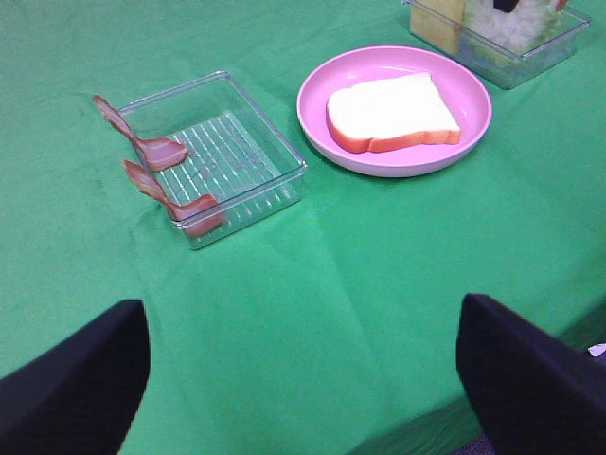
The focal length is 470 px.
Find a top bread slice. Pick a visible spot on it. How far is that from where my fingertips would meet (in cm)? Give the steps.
Where the fingertips would meet: at (301, 329), depth ≈ 12.1 cm
Top bread slice: at (396, 113), depth ≈ 50.6 cm
Forward = object depth − fingertip depth = 50.6 − 12.1 = 38.5 cm
Right of the fingertips ≈ 10.3 cm
Down from the fingertips ≈ -13.2 cm
Straight-line distance = √(forward² + right² + down²) = √(38.5² + 10.3² + (-13.2)²) = 42.0 cm
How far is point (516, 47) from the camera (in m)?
0.546
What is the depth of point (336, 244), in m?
0.433
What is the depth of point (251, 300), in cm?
39.9
